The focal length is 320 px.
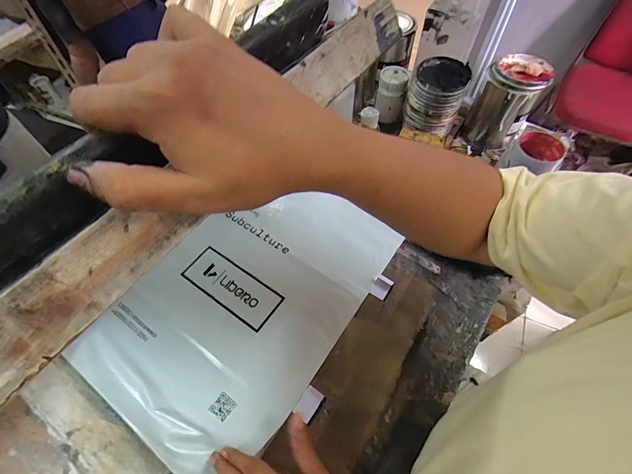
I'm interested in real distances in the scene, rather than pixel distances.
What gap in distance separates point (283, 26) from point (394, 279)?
0.419 m

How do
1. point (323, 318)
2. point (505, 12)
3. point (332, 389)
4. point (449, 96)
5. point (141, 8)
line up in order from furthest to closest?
point (505, 12) > point (141, 8) > point (449, 96) > point (323, 318) > point (332, 389)

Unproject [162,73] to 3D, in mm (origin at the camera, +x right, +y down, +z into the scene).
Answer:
(-74, -79, 155)

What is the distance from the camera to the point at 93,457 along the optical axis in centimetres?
42.4

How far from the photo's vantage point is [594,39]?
1.426 meters

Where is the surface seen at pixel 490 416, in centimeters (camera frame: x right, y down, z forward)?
(15.6, 16.1, 28.8)

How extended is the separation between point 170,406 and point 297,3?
1.642ft

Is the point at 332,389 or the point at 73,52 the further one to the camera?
the point at 73,52

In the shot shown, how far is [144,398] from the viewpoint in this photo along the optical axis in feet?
1.504

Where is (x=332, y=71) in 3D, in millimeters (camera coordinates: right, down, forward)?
(13, -131, 254)

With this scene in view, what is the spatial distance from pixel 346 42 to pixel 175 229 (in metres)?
0.203

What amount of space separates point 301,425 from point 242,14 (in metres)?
1.524

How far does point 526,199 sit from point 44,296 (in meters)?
0.344

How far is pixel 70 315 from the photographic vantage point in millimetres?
163

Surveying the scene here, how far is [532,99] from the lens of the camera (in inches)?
23.93

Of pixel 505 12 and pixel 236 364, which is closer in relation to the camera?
pixel 236 364

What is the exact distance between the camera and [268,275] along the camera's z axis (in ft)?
1.839

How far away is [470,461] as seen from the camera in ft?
0.930

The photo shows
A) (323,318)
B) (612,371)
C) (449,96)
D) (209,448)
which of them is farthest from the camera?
(449,96)

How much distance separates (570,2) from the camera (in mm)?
1727

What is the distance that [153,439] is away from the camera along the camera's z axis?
0.428 m

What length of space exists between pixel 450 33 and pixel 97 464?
0.919m

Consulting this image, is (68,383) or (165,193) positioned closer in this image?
(165,193)
